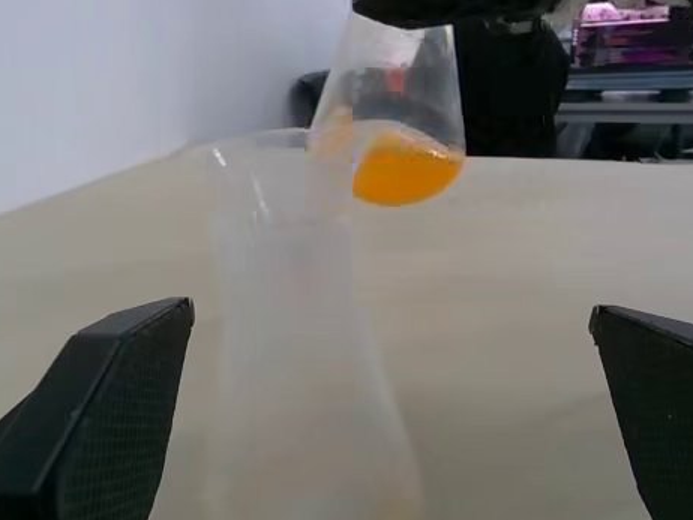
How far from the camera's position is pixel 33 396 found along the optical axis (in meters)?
0.065

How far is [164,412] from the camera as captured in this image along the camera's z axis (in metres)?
0.086

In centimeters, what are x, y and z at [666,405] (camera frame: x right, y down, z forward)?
(4.3, 2.0, 7.7)

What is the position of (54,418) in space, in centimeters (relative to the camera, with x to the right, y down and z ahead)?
(-3.1, 1.7, 6.1)

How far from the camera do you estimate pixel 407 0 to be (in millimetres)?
252

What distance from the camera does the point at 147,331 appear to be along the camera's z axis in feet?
0.265

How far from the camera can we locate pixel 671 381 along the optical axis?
0.253 ft

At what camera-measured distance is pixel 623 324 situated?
9.3 centimetres

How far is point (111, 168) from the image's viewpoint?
786 millimetres

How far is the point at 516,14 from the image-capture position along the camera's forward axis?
26.1 centimetres

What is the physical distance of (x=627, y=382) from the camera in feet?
0.295

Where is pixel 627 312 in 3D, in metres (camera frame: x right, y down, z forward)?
(0.046, 0.009, 0.095)

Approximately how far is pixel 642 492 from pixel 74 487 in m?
0.076
